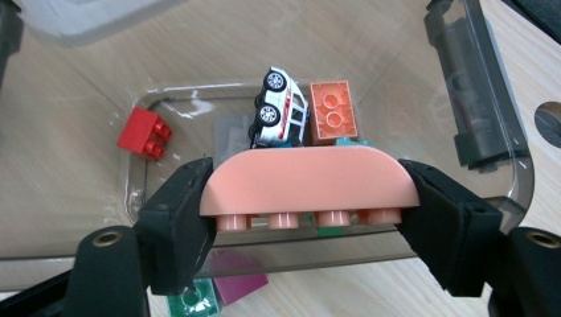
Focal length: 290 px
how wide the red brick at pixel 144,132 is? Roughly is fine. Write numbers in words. Three centimetres
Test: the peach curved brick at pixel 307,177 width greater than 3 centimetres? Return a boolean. False
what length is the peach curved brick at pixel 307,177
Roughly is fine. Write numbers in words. Six centimetres
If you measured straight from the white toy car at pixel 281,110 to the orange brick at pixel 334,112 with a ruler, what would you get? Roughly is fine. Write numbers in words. Five centimetres
